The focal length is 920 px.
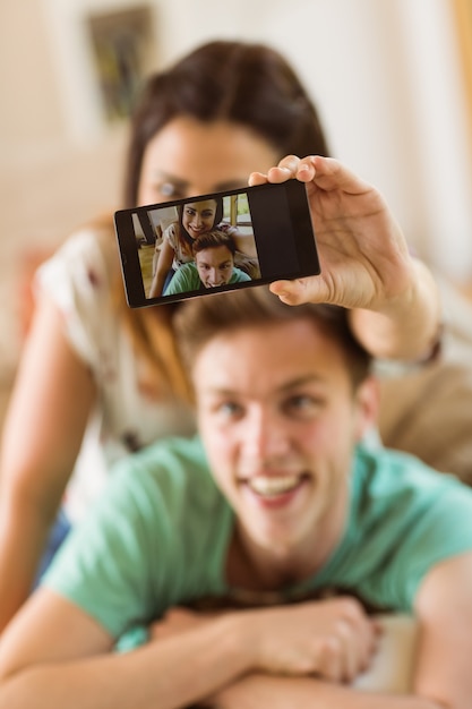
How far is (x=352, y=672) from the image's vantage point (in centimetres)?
97

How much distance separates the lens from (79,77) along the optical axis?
12.3 feet

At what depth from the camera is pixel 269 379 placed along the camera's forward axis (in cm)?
104

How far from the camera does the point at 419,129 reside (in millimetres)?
3896

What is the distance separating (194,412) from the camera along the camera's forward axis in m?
1.48

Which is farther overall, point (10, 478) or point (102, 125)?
point (102, 125)

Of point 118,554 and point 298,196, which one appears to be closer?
point 298,196

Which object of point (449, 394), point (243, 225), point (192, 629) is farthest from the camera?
point (449, 394)

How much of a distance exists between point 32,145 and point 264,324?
2.92 m

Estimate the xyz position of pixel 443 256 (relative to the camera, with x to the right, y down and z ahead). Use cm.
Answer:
(91, -43, 401)

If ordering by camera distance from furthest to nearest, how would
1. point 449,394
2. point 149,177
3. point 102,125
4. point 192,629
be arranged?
point 102,125
point 449,394
point 149,177
point 192,629

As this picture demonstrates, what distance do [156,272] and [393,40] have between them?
139 inches

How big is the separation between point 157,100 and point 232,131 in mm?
135

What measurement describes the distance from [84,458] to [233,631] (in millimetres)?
710

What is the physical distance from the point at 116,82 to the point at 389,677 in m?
3.30

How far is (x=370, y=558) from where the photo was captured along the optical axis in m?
1.10

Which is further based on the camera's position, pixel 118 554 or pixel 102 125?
pixel 102 125

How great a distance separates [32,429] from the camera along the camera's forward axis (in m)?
1.32

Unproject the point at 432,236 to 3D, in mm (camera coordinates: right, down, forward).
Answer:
(872, -524, 4062)

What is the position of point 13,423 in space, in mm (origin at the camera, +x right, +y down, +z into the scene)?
(-333, 102, 1370)

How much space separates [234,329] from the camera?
1090 mm

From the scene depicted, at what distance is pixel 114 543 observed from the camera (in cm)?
109

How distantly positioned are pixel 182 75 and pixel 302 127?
19cm
